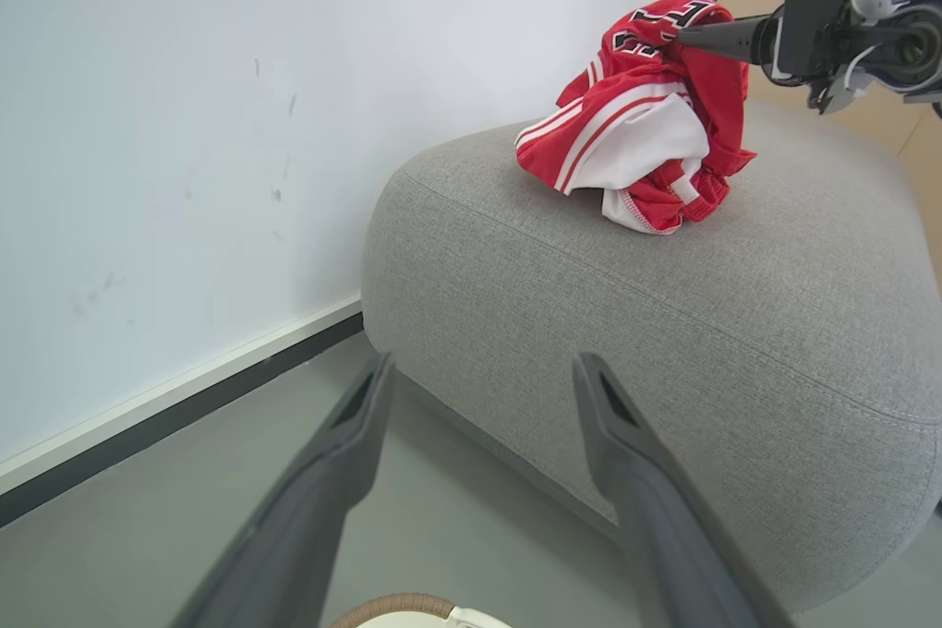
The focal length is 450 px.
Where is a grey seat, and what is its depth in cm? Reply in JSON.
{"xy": [673, 322], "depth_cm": 33.5}
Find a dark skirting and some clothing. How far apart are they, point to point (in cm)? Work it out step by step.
Dark skirting: at (120, 444), depth ≈ 47.1 cm
Clothing: at (637, 139), depth ≈ 32.9 cm
Difference in the image plane ≈ 57.2 cm
Depth difference = 47.1 - 32.9 = 14.2 cm
Straight-line distance = √(difference in the image plane² + depth difference²) = √(57.2² + 14.2²) = 58.9 cm
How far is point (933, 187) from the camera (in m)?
1.143
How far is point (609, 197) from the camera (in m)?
0.359
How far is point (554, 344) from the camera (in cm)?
37.8
